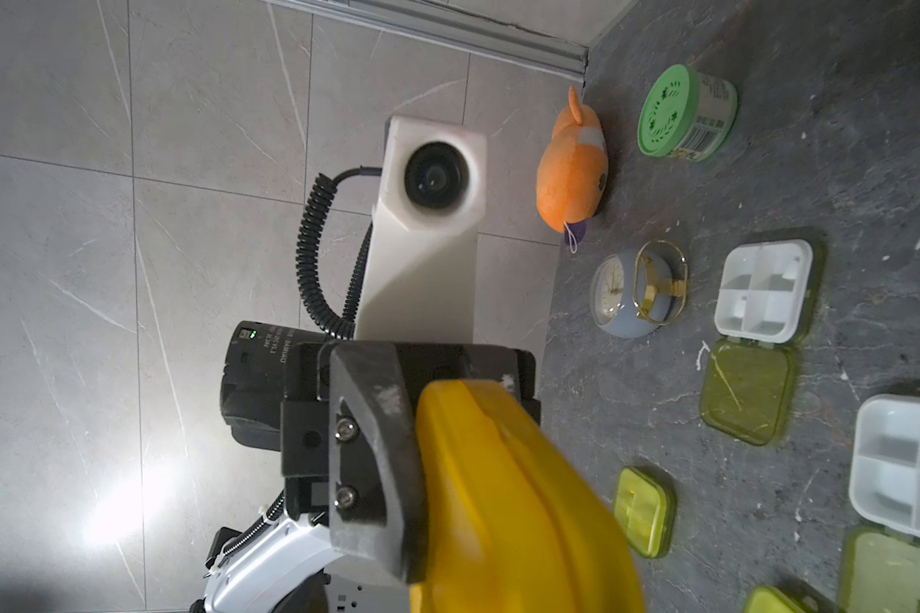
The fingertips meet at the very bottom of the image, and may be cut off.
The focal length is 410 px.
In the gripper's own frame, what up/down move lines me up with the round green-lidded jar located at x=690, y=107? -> Shift 116 millimeters up.
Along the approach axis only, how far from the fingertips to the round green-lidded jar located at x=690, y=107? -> 336 millimeters.
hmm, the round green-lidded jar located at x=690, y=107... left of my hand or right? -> Easy: right.
